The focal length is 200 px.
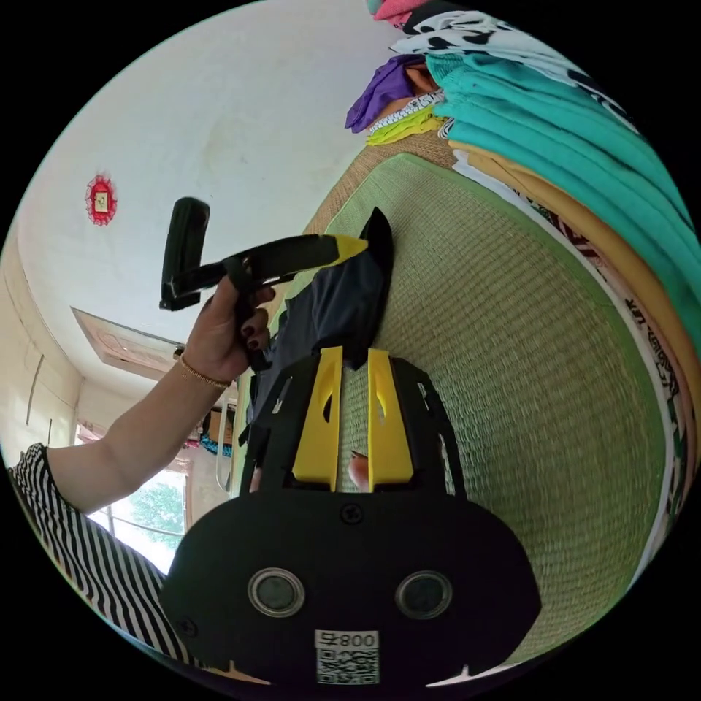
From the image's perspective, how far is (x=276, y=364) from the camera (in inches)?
19.80

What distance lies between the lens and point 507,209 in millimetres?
103

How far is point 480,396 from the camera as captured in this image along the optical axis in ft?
0.340

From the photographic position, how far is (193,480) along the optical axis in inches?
79.83

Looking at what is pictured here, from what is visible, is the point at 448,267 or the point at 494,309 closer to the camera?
the point at 494,309

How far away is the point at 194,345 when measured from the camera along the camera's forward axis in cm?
16.2

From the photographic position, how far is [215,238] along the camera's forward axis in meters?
0.648

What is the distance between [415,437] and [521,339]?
0.269ft

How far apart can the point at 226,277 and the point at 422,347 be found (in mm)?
163

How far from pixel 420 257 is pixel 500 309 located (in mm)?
98

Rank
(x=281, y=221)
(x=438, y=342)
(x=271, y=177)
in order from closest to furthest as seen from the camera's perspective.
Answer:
(x=438, y=342)
(x=271, y=177)
(x=281, y=221)

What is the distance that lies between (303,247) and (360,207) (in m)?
0.269

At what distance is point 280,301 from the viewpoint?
27.01 inches

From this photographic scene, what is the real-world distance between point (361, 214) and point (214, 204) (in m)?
0.641

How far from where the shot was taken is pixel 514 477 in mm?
72

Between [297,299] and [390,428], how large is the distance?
1.503 feet

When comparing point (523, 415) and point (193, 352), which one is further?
point (193, 352)

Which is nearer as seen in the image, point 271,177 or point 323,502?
point 323,502

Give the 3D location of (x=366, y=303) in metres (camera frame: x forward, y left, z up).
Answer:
(0.213, -0.015, 0.056)

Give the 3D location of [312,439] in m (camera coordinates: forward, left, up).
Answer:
(0.069, 0.014, -0.030)

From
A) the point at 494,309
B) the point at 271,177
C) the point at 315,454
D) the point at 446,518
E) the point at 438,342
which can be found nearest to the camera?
the point at 446,518

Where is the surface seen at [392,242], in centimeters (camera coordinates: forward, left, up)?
(21.1, -4.6, 12.9)

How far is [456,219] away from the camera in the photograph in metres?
0.143
